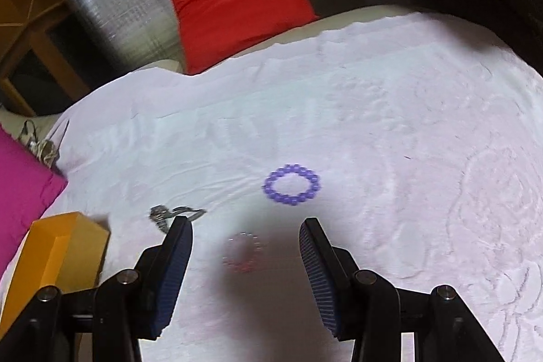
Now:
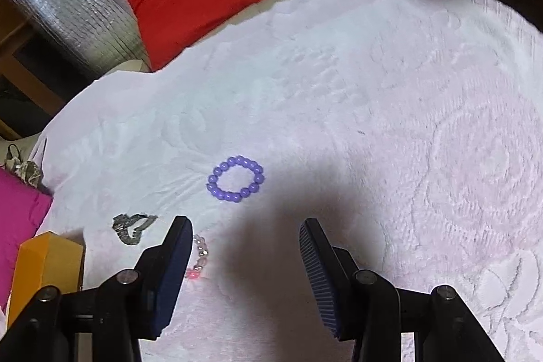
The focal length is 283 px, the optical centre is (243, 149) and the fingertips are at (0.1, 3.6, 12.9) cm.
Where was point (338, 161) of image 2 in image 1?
[386, 179]
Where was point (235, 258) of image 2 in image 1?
[287, 257]
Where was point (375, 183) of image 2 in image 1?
[417, 200]
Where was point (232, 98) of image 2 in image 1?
[286, 112]
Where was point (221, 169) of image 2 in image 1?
[277, 174]
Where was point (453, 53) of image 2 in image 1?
[484, 102]
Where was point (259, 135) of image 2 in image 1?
[314, 148]
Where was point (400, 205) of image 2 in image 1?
[438, 219]
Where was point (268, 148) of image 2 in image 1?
[323, 161]
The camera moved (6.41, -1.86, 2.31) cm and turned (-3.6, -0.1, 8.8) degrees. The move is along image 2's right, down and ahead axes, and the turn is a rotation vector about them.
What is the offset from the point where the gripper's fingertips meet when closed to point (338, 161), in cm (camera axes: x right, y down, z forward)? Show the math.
Same point in image 1: (386, 179)
Lens distortion: too large to triangulate
Estimated depth: about 23.0 cm
Right of the camera: about 8.1 cm
Down from the camera: about 1.0 cm
From the fingertips = (right, down, depth) - fingertips = (8.1, 1.0, 23.0) - (0.1, 3.6, 12.9) = (8.0, -2.6, 10.1) cm
Between the fingers? no
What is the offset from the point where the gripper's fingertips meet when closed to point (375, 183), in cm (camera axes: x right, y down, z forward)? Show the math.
Same point in image 1: (417, 200)
Lens distortion: too large to triangulate
Estimated depth: about 20.0 cm
Right of the camera: about 10.2 cm
Down from the camera: about 2.7 cm
From the fingertips = (right, down, depth) - fingertips = (10.2, 2.7, 20.0) - (0.1, 3.6, 12.9) = (10.1, -0.9, 7.1) cm
Between the fingers? no
